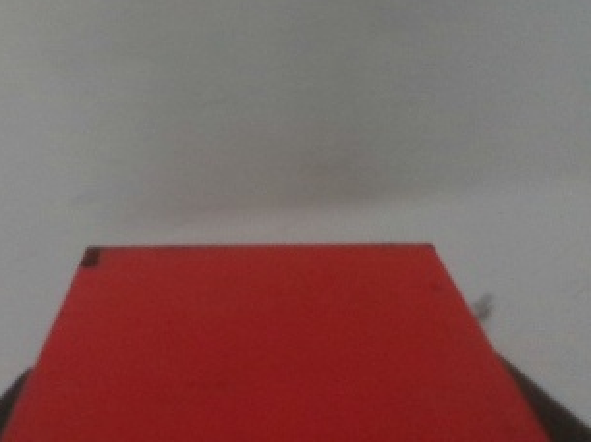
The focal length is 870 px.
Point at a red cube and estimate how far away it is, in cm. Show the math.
Pixel: (271, 406)
Edge pixels: (20, 397), (520, 397)
Apparent size = 520 − 20 = 500 px
True size ≈ 5.7 cm
Depth = focal length × true size / apparent size = 870 × 5.7 / 500 = 9.9 cm
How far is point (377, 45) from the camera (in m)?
0.167
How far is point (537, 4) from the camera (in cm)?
16.8
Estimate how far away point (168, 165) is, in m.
0.171
